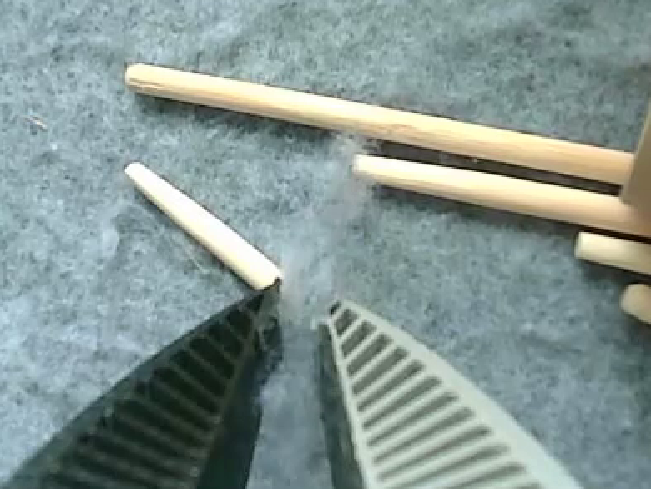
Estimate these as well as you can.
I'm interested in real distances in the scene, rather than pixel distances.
1. Can you estimate how far the spot at pixel (40,249) is from the spot at pixel (134,322)?
approximately 2.5cm
2. Can you estimate how far the spot at pixel (381,357) is from the spot at pixel (396,54)?
approximately 6.3cm
3. Can you estimate how far the spot at pixel (514,62) is from the spot at pixel (496,127)?
approximately 1.3cm
4. Estimate the distance between the camera and the spot at pixel (514,62).
approximately 13.8cm
5. i need the depth for the spot at pixel (381,357)
approximately 10.5cm
6. What distance separates the spot at pixel (396,54) from the camera?
approximately 14.1cm
7. How far back from the lens is the spot at pixel (40,249)?
approximately 15.1cm
